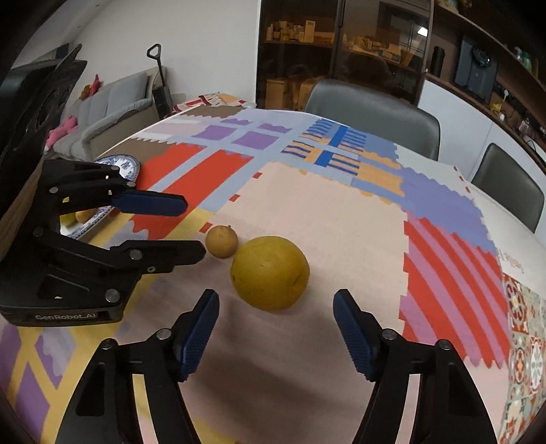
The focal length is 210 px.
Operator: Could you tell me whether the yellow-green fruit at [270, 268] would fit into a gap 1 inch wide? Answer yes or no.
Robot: no
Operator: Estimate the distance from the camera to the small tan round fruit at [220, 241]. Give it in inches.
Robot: around 6.1 inches
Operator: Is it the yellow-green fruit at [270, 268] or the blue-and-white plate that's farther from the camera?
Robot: the blue-and-white plate
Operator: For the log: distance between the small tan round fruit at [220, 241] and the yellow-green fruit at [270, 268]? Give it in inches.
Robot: around 2.2 inches
